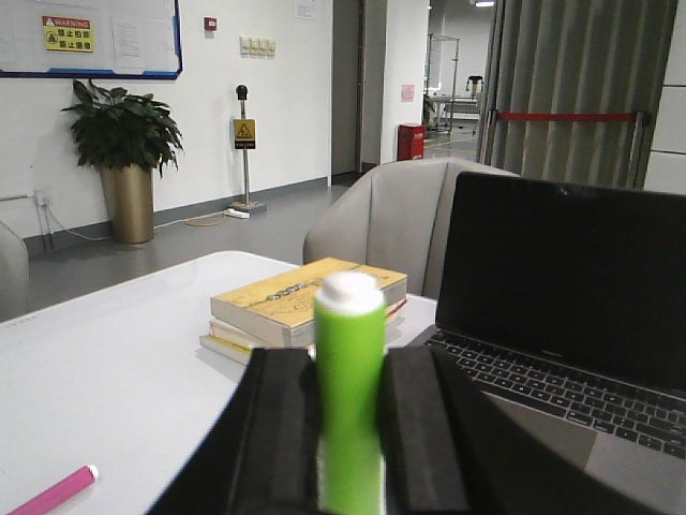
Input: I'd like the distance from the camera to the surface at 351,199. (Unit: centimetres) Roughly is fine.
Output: 110cm
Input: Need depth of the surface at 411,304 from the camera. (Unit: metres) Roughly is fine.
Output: 0.77m
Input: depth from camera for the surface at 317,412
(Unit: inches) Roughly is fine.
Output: 4in
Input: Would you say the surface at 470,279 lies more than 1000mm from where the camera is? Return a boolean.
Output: False
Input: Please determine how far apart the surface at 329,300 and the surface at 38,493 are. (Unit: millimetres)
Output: 431mm
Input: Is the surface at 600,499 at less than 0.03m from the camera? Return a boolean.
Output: False
